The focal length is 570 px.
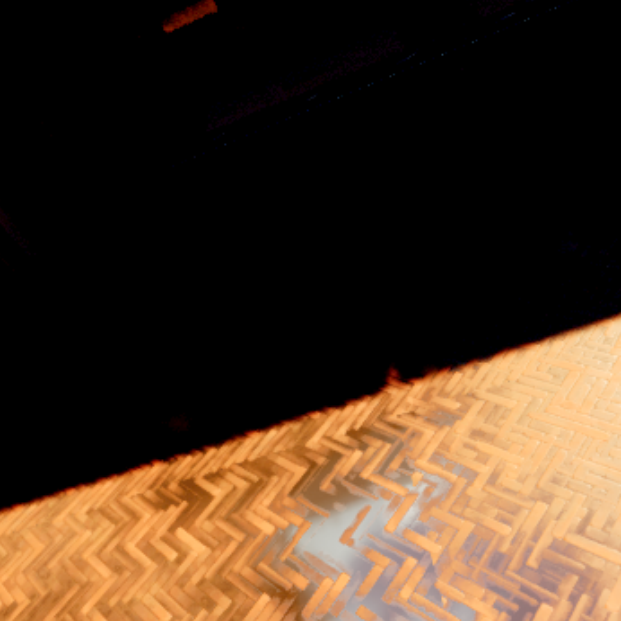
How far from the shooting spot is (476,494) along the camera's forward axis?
3805mm

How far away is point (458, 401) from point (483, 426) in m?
0.33

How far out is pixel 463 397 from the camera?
4492 mm

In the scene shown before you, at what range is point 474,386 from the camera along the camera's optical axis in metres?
4.54

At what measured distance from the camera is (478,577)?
337 cm

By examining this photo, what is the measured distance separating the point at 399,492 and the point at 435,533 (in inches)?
17.0

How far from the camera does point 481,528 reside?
3.60 metres

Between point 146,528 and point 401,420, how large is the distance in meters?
2.31

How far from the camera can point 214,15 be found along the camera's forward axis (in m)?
11.7

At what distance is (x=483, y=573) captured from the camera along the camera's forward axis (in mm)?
3373

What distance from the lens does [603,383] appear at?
4.14 meters

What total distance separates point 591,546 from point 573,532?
134 millimetres

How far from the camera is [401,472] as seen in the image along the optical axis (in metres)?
4.16

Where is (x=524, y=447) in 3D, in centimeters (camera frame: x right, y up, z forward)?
(153, -101, 395)

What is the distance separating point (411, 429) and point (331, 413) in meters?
0.76

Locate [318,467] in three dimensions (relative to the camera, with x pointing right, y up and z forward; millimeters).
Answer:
(70, -1294, 4470)

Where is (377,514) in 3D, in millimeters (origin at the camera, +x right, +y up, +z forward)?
(491, -1496, 3958)

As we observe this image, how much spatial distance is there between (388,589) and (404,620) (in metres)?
0.23
